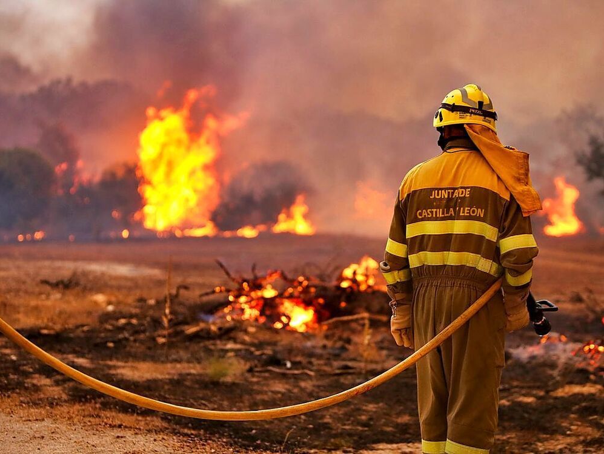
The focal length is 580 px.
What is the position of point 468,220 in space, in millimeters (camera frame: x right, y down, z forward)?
(879, -37, 3073)

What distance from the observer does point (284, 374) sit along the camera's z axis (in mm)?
6660

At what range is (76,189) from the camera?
32.3 m

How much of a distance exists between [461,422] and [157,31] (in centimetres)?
2781

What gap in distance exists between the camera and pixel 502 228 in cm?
306

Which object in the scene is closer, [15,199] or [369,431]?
[369,431]

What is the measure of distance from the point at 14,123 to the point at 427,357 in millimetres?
35202

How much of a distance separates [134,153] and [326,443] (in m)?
26.7

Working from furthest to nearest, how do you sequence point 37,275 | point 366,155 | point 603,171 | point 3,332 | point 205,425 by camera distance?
point 366,155 > point 603,171 > point 37,275 > point 205,425 > point 3,332

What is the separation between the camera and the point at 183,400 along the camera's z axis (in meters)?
5.43

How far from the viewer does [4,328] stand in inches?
116

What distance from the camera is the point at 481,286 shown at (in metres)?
3.08

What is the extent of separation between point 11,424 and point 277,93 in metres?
23.7

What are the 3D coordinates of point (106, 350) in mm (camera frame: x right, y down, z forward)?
(-2442, 1538, 7264)

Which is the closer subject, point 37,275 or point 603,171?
point 37,275

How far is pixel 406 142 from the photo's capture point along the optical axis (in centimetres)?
2667

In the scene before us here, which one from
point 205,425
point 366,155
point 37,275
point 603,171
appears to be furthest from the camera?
point 366,155

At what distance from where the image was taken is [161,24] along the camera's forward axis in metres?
27.4

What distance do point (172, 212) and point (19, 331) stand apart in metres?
17.4

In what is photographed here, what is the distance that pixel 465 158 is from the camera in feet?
10.4

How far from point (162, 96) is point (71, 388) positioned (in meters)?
21.6

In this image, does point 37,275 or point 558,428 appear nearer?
point 558,428

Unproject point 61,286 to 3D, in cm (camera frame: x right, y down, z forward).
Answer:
(-482, 120, 1167)
